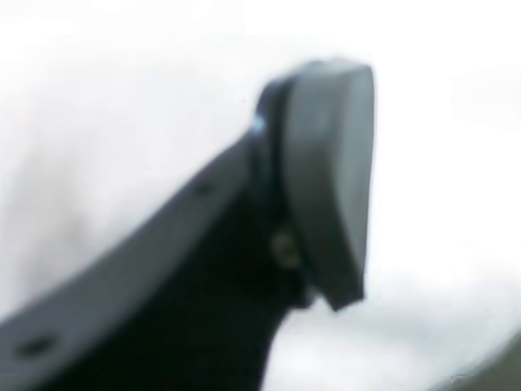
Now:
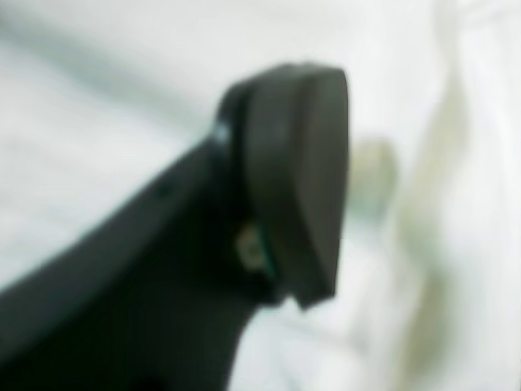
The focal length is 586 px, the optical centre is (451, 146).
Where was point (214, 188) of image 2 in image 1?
on the gripper
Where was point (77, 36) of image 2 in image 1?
out of view
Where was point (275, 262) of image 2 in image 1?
on the gripper
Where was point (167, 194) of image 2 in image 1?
on the gripper
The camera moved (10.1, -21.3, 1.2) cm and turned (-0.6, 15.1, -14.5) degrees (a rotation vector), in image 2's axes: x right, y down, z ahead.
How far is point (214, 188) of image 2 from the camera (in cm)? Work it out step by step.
Same point in image 1: it moves with the camera, so can't triangulate
Depth ≈ 8.2 cm
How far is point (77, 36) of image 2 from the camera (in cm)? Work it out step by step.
Same point in image 1: out of view, so can't triangulate
Depth ≈ 15.1 cm
